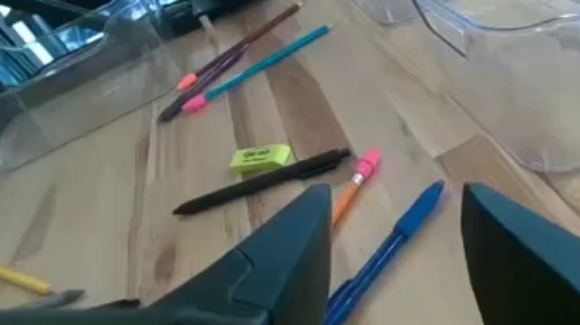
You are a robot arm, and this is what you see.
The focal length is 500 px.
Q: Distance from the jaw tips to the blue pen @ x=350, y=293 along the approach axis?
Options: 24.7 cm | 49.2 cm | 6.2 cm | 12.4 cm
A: 12.4 cm
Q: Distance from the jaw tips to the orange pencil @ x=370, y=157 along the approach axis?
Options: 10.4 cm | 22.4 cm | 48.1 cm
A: 22.4 cm
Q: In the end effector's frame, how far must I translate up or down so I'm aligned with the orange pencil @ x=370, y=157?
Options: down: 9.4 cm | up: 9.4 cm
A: down: 9.4 cm
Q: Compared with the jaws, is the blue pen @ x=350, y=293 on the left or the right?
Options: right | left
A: left
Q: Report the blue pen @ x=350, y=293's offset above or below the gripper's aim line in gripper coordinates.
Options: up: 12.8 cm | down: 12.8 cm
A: down: 12.8 cm
